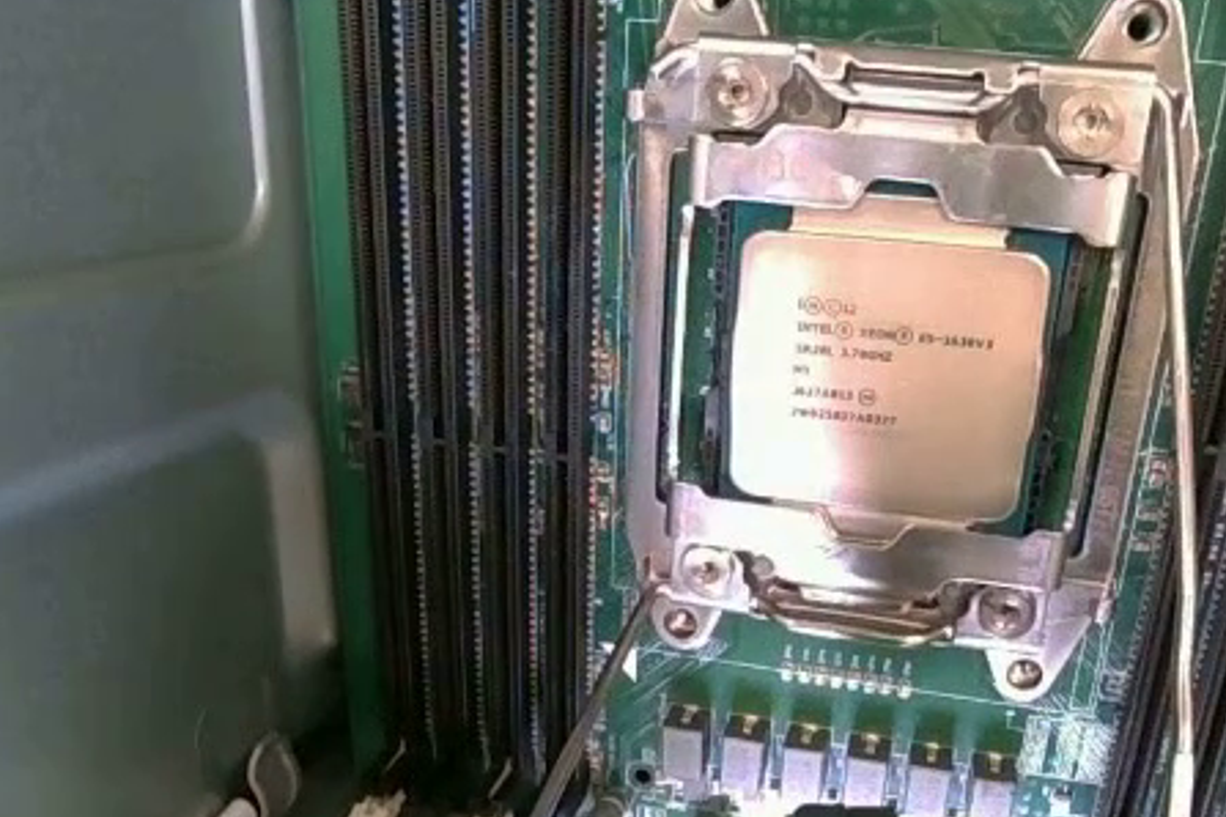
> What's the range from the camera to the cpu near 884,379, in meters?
0.153 meters.
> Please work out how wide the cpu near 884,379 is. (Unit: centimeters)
4.4 centimeters.
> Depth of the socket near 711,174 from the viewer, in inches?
5.8 inches.
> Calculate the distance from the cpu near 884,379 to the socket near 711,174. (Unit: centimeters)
3.7 centimeters.
